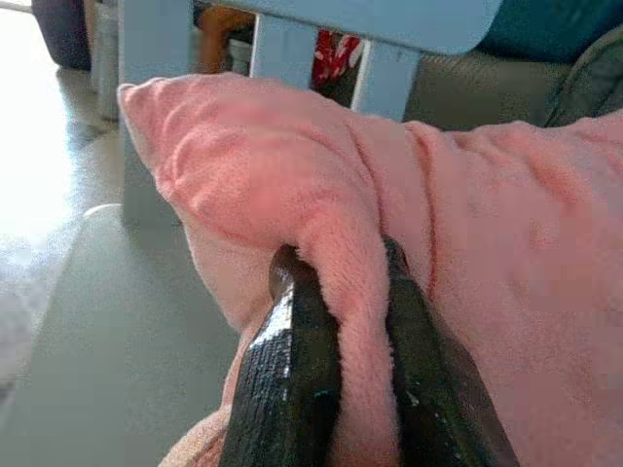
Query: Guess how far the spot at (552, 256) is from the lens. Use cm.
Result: 12.0 centimeters
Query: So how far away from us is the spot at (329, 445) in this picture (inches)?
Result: 2.2 inches
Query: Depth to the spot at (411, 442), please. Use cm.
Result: 5.4 centimeters
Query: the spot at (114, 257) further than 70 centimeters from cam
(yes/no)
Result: no
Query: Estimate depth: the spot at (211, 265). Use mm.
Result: 120 millimeters
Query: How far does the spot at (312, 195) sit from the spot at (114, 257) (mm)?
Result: 260 millimeters
